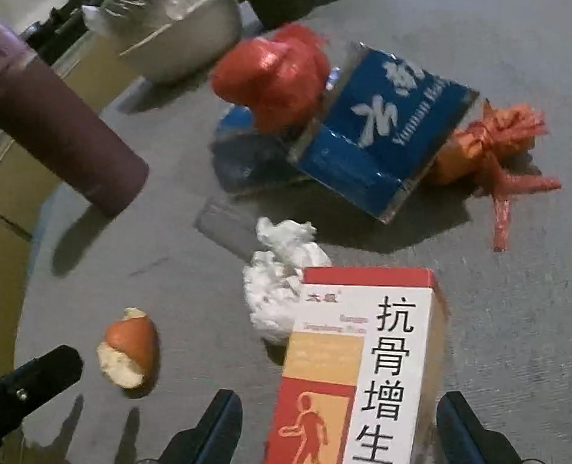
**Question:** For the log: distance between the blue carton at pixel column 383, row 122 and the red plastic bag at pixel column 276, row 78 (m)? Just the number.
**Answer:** 0.050

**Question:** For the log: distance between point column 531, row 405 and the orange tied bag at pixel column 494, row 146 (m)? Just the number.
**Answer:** 0.120

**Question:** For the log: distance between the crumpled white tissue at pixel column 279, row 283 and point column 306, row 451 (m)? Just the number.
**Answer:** 0.074

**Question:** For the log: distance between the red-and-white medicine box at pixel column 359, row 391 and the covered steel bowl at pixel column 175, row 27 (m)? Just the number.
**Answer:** 0.413

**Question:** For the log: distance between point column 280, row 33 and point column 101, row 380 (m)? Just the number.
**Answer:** 0.240

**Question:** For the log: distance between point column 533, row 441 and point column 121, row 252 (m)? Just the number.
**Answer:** 0.300

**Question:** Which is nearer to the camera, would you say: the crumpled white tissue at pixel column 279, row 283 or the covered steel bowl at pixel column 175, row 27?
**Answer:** crumpled white tissue

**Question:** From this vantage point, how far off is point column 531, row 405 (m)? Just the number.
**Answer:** 0.106

